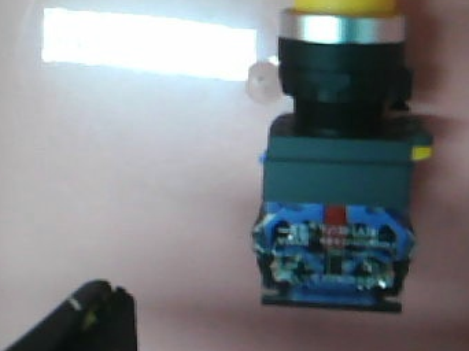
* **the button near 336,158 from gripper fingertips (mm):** 43
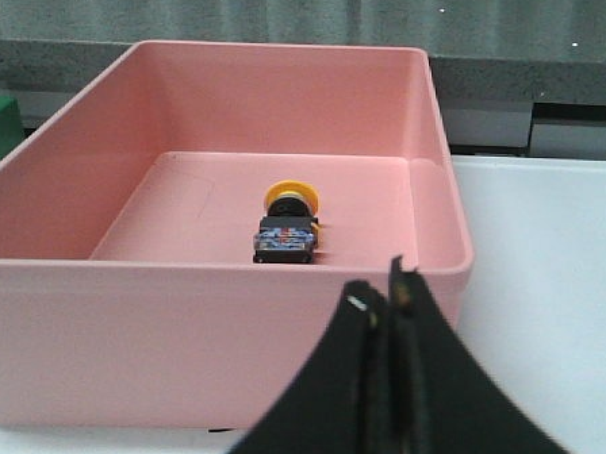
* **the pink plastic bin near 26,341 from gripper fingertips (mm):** 239
